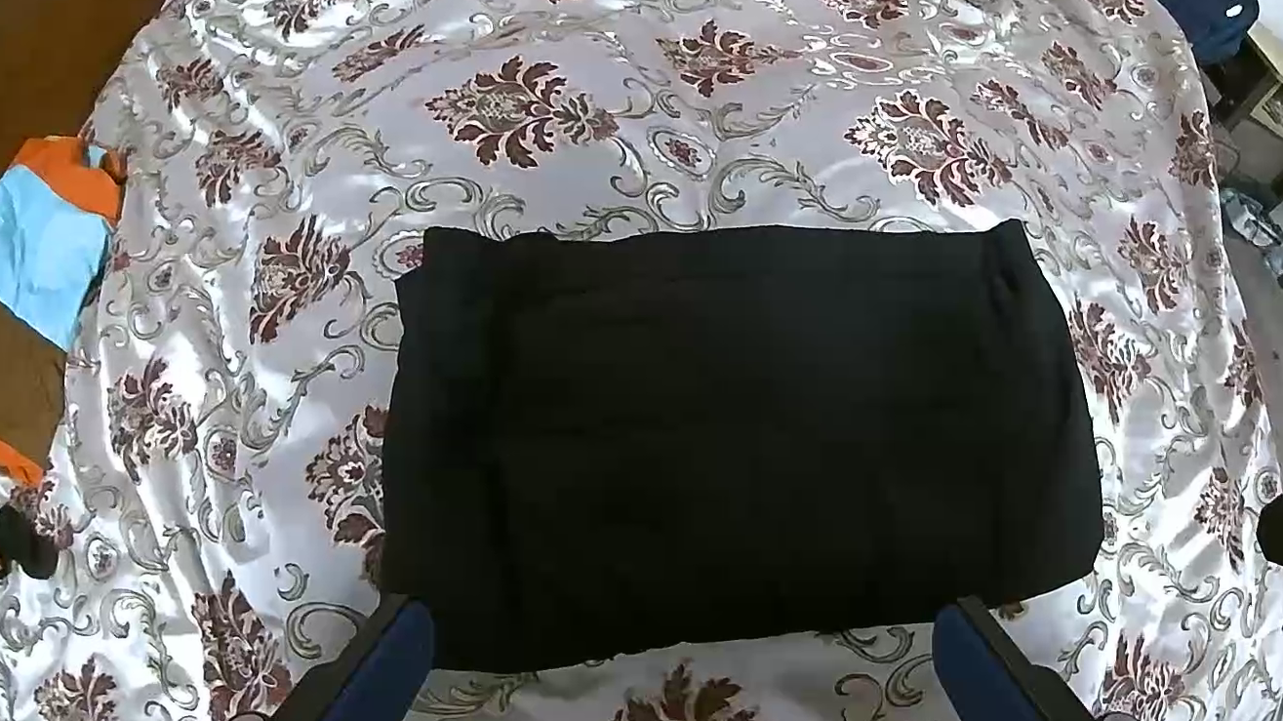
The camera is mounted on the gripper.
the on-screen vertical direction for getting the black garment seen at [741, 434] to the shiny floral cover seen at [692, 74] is up
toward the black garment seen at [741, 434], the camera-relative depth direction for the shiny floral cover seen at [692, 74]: closer
